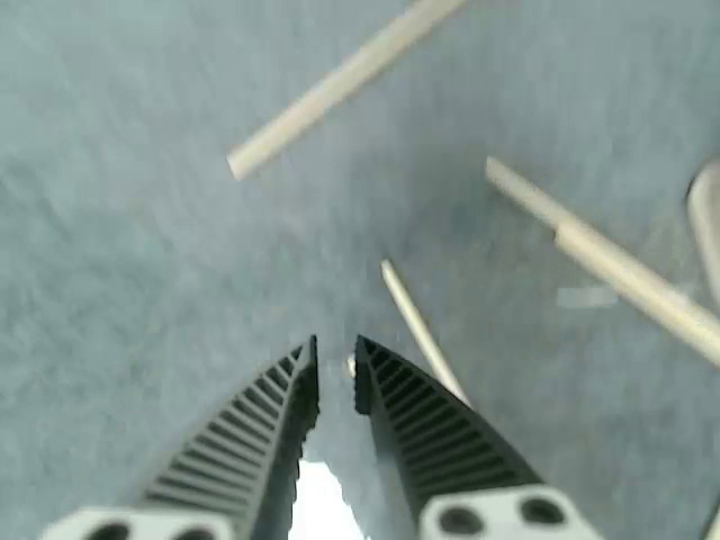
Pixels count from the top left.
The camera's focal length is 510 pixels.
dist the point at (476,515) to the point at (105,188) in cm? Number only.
24
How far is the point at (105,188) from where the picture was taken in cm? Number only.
25
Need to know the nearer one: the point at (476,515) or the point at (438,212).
point at (476,515)
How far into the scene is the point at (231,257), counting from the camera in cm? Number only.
25
